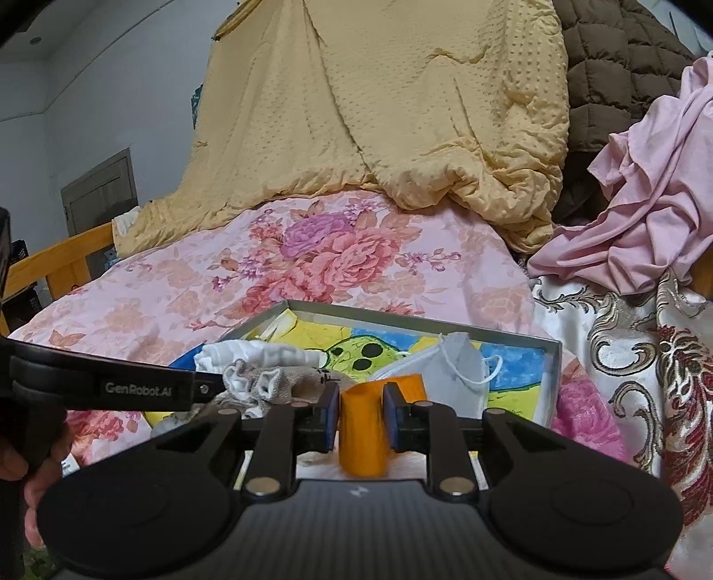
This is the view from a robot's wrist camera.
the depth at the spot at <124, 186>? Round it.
approximately 1.30 meters
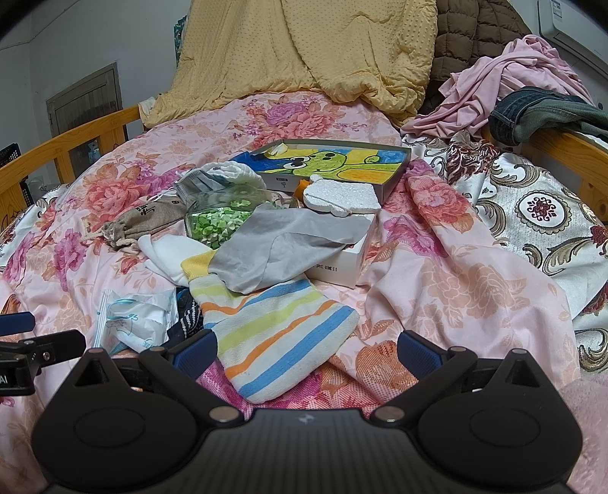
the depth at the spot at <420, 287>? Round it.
approximately 0.23 meters
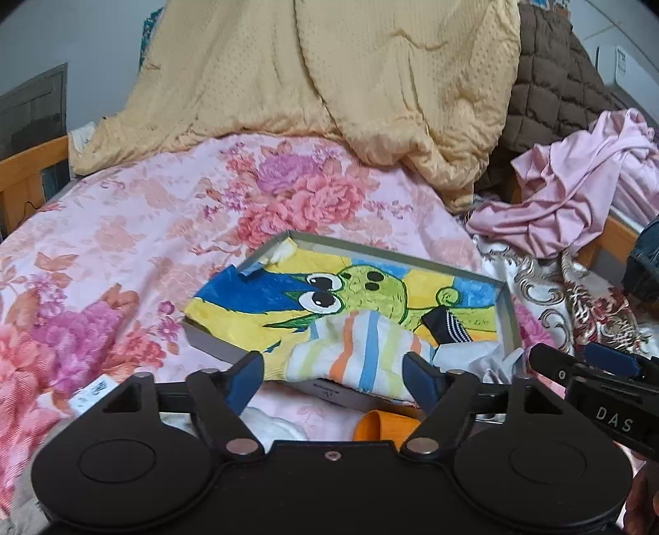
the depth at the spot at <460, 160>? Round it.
approximately 0.60 meters
